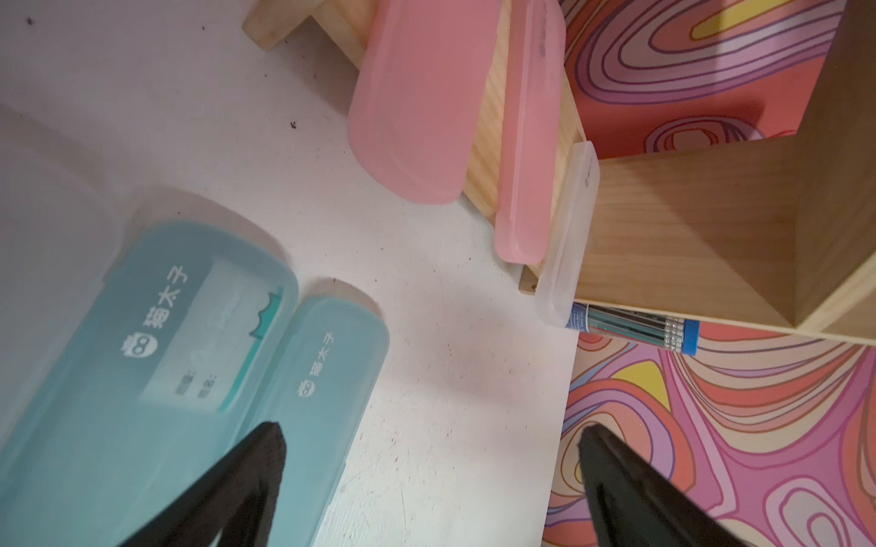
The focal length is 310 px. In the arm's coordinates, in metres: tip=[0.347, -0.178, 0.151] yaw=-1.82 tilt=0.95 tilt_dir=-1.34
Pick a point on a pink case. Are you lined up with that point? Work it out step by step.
Pink case: at (415, 107)
Where the gripper would land if lowered vertically: (268, 353)
Gap right in the image ≈ 0.044 m
Gap up in the image ≈ 0.120 m
Image right, in the arm's axes = (cos(yaw), sin(yaw)) = (cos(-1.82), sin(-1.82)) = (-0.247, -0.969)
Image up, in the arm's axes = (-sin(yaw), cos(yaw)) = (0.969, -0.247)
Move = gap right · image right + gap up · image up = 0.044 · (-0.247, -0.969) + 0.120 · (0.969, -0.247) = (0.105, -0.072) m
Goal = tip + move = (0.347, -0.178) + (0.105, -0.072) = (0.452, -0.250) m
Length of the move = √(0.105² + (-0.072)²) = 0.127 m
Lined up (within 0.02 m)? 0.127 ≥ 0.02, so no
